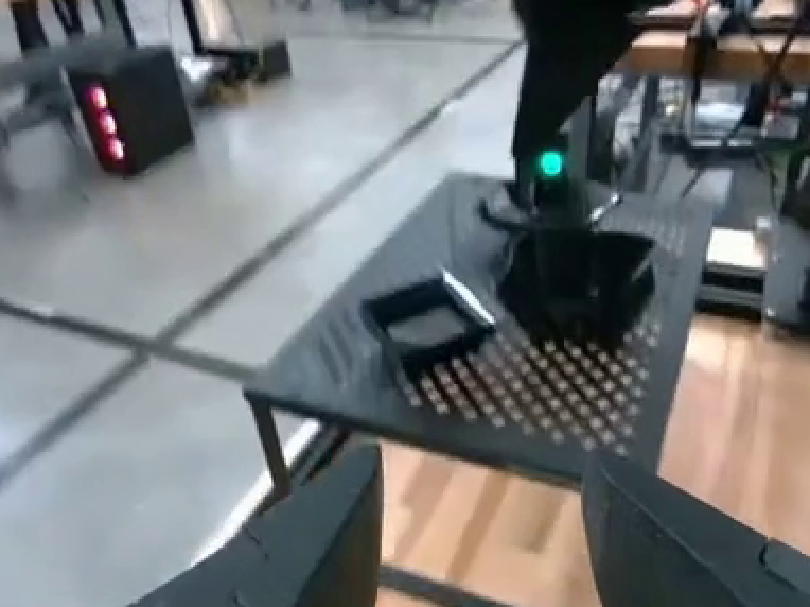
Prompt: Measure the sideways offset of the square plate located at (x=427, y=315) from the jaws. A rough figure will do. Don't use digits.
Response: Fourteen millimetres left

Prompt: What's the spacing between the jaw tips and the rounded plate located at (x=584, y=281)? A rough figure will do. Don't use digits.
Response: Three hundred forty-six millimetres

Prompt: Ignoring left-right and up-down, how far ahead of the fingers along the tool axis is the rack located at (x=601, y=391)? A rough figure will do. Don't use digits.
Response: Two hundred fifty-two millimetres

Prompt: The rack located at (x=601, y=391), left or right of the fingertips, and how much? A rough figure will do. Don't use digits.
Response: Eighty-one millimetres right

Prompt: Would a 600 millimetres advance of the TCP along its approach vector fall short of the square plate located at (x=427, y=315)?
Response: Nope

